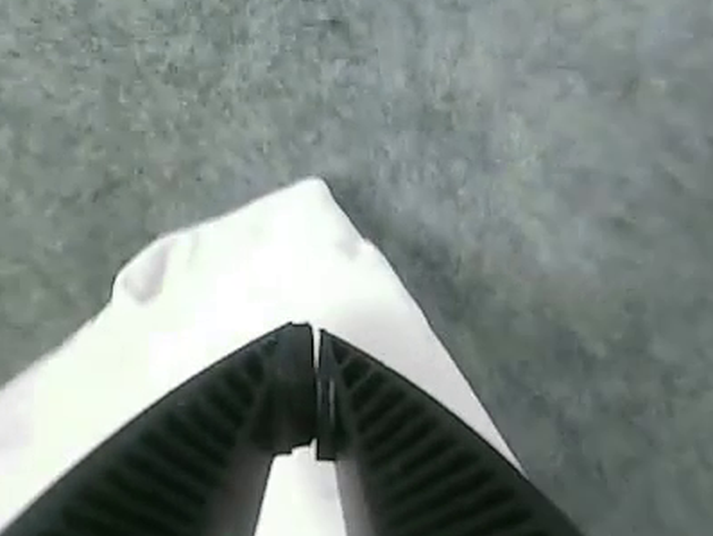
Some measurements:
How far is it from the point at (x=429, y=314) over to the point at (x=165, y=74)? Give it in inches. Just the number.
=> 3.1
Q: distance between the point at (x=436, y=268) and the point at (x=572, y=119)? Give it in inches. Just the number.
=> 1.8
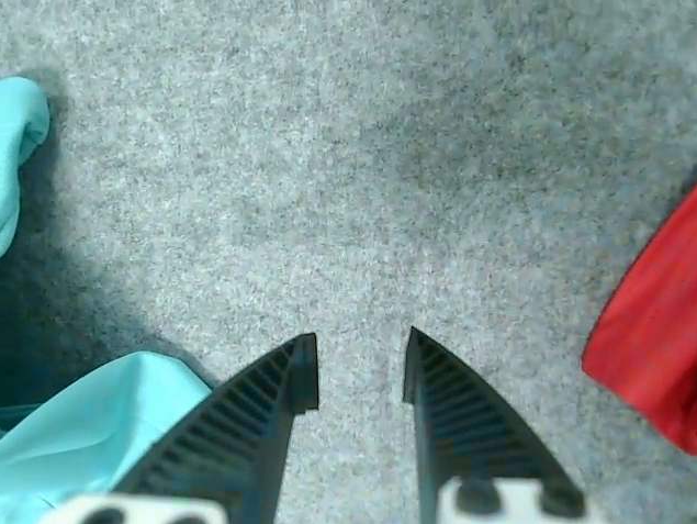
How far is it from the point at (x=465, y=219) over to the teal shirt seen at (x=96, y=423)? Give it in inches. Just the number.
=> 6.7
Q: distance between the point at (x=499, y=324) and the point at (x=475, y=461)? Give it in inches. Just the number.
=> 4.7
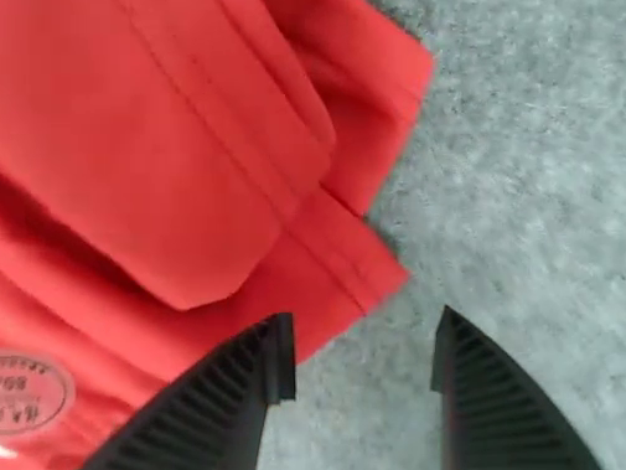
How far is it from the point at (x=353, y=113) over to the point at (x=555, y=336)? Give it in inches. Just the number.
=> 3.9
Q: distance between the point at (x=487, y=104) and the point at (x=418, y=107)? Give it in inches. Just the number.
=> 0.8
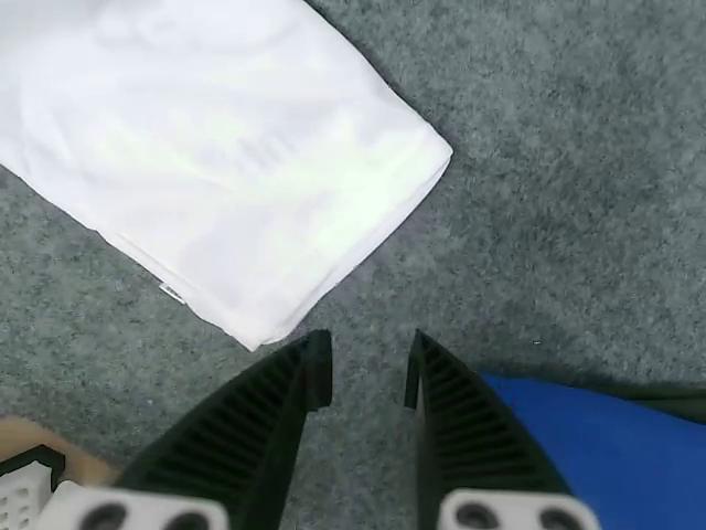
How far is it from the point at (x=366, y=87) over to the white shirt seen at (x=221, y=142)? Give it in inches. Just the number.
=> 2.9
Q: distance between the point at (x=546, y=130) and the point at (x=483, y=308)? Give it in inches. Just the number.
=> 3.9
